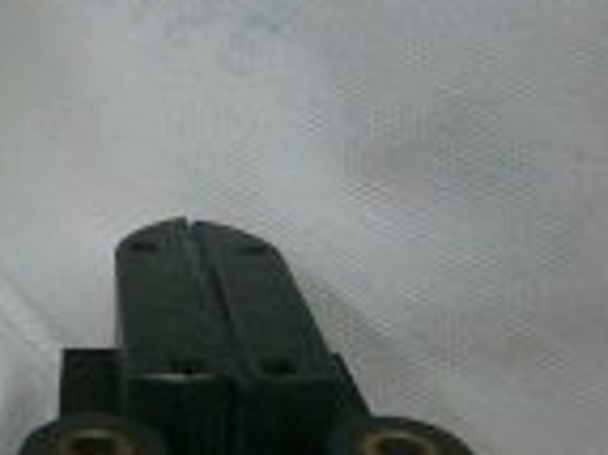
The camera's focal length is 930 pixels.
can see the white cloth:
Yes
